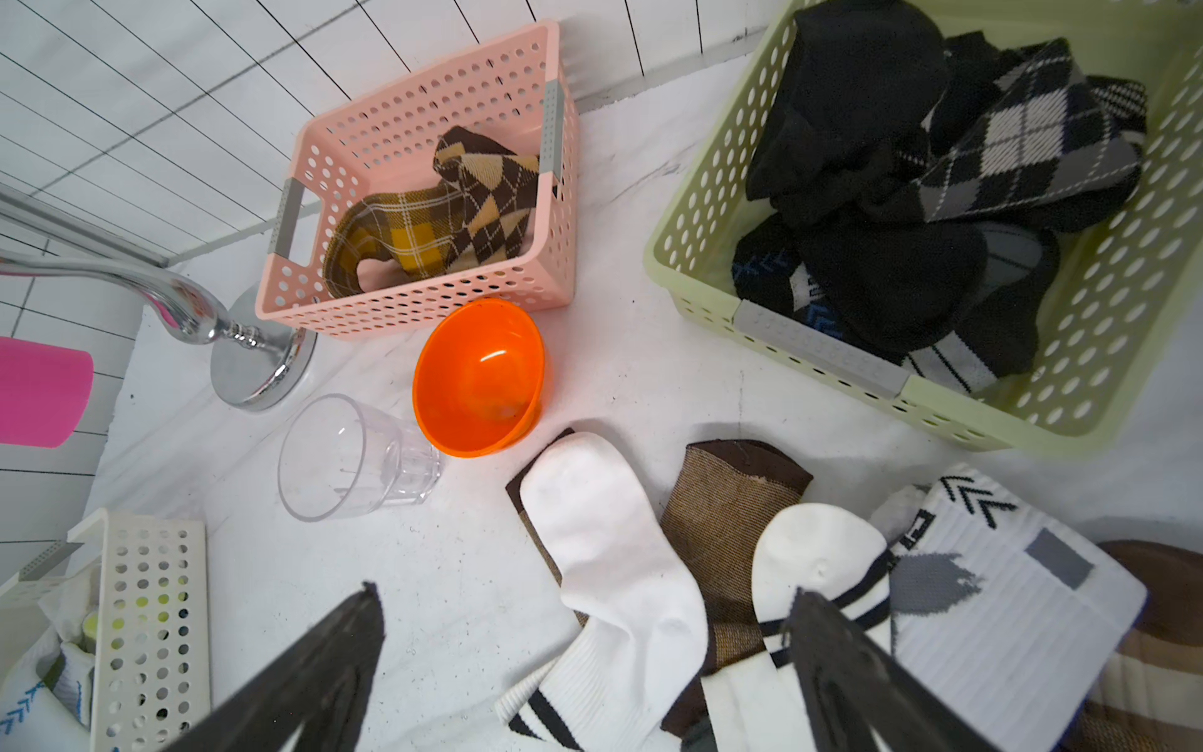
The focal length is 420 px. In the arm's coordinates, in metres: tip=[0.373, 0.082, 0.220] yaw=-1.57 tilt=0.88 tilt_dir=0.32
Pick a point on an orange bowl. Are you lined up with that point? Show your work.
Orange bowl: at (482, 364)
Going straight down, the gripper lands at: (686, 576)
Error right in the picture ≈ -0.156 m
Error up in the picture ≈ 0.144 m
Picture right, in the arm's axes = (cos(yaw), sin(yaw)) = (cos(-1.57), sin(-1.57)) = (0.001, -1.000)
Picture up, in the arm's axes = (-sin(yaw), cos(yaw)) = (1.000, 0.001)
Move = error right × picture right + error up × picture up = -0.156 × (0.001, -1.000) + 0.144 × (1.000, 0.001) = (0.144, 0.156) m
New position = tip + move = (0.373, 0.082) + (0.144, 0.156) = (0.517, 0.238) m
Distance to move = √(0.144² + 0.156²) = 0.212 m
Lined up (within 0.02 m)? 0.212 ≥ 0.02, so no
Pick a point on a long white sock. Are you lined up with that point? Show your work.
Long white sock: at (821, 549)
Going straight down, the gripper lands at: (686, 576)
Error right in the picture ≈ 0.069 m
Error up in the picture ≈ 0.013 m
Picture right, in the arm's axes = (cos(yaw), sin(yaw)) = (cos(-1.57), sin(-1.57)) = (0.001, -1.000)
Picture up, in the arm's axes = (-sin(yaw), cos(yaw)) = (1.000, 0.001)
Move = error right × picture right + error up × picture up = 0.069 × (0.001, -1.000) + 0.013 × (1.000, 0.001) = (0.013, -0.069) m
New position = tip + move = (0.373, 0.082) + (0.013, -0.069) = (0.386, 0.013) m
Distance to move = √(0.013² + (-0.069)²) = 0.070 m
Lined up (within 0.02 m)? 0.070 ≥ 0.02, so no
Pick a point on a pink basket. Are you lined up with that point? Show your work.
Pink basket: at (499, 89)
Going straight down, the gripper lands at: (686, 576)
Error right in the picture ≈ -0.140 m
Error up in the picture ≈ 0.386 m
Picture right, in the arm's axes = (cos(yaw), sin(yaw)) = (cos(-1.57), sin(-1.57)) = (0.001, -1.000)
Picture up, in the arm's axes = (-sin(yaw), cos(yaw)) = (1.000, 0.001)
Move = error right × picture right + error up × picture up = -0.140 × (0.001, -1.000) + 0.386 × (1.000, 0.001) = (0.386, 0.140) m
New position = tip + move = (0.373, 0.082) + (0.386, 0.140) = (0.759, 0.222) m
Distance to move = √(0.386² + 0.140²) = 0.411 m
Lined up (within 0.02 m)? 0.411 ≥ 0.02, so no
